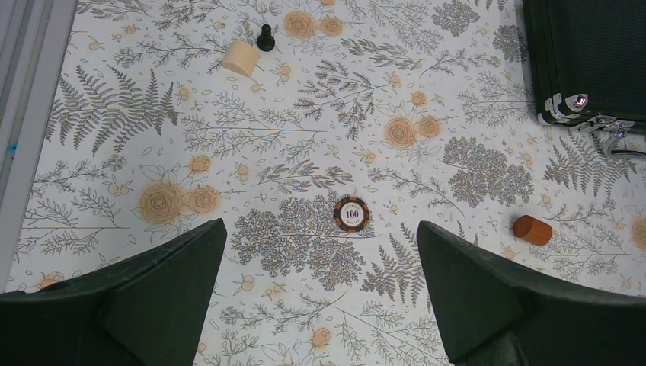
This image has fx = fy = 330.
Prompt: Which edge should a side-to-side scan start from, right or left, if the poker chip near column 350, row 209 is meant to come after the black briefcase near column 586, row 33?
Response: right

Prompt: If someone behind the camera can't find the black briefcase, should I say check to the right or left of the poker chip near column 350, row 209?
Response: right

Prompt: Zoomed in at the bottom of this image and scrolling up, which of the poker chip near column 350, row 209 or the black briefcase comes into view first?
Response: the poker chip

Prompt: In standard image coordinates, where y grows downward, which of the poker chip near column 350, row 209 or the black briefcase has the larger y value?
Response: the poker chip

